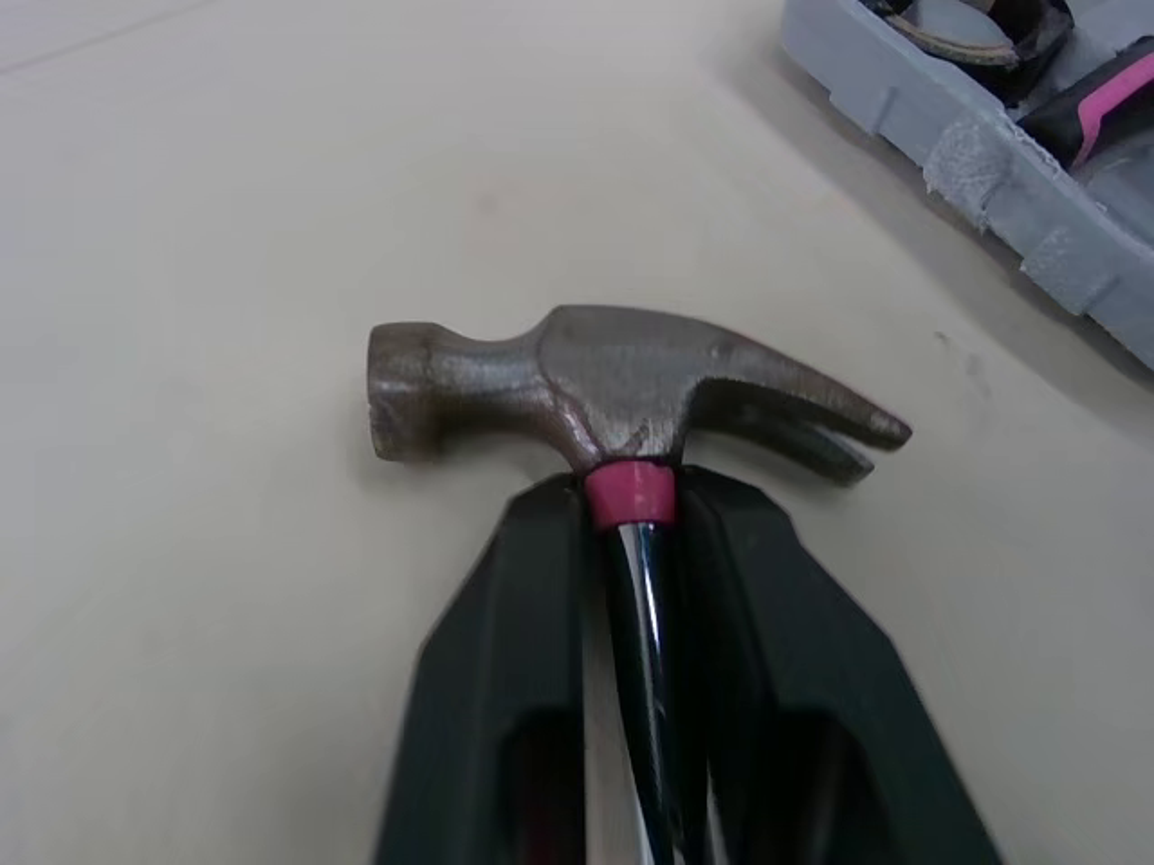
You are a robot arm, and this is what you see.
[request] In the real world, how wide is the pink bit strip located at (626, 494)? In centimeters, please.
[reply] I'd put it at 1.1cm.
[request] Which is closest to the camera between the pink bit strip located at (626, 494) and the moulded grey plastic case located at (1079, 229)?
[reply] The pink bit strip sits closer.
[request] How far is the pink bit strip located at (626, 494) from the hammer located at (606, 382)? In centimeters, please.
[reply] I get 1.6cm.
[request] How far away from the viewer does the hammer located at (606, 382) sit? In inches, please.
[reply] Roughly 3.8in from the viewpoint.
